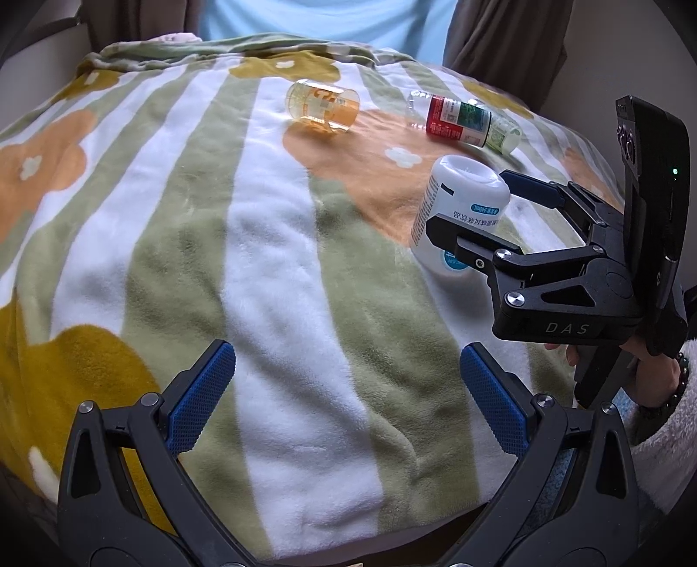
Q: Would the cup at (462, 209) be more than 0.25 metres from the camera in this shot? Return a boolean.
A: false
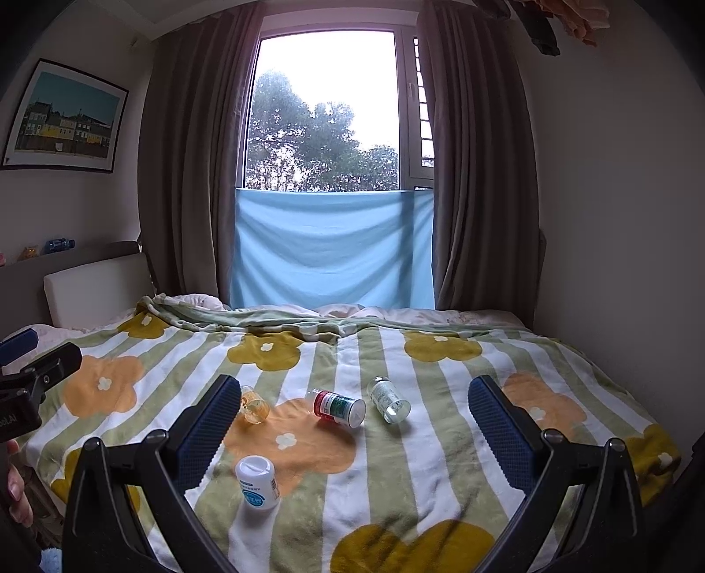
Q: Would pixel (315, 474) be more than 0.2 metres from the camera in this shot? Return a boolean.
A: true
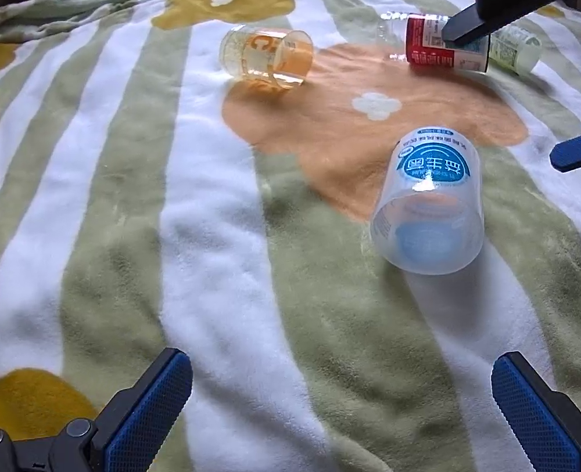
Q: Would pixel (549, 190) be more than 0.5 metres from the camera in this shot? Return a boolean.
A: false
